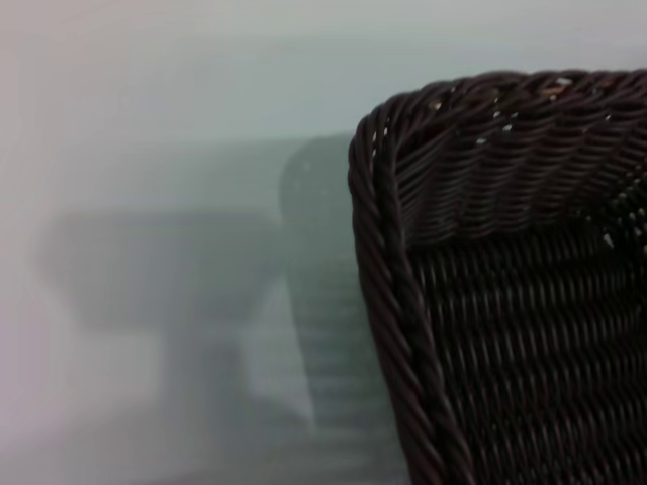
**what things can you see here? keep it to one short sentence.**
a dark woven basket on a pale surface, with some shadows beside it.

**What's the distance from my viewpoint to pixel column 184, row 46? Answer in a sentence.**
The estimated depth of pixel column 184, row 46 from the camera is 35 cm.

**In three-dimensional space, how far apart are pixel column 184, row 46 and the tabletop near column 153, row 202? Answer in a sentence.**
The straight-line distance between pixel column 184, row 46 and the tabletop near column 153, row 202 is 10 cm.

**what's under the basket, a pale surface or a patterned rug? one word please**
surface

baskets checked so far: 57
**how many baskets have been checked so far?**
57 baskets

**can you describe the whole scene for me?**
a dark brown wicker basket sits at the right side of the view, partly cut off by the edge, and the part of it in view looks empty. the surface around it is plain and pale, with soft grey shadows falling across the left side.

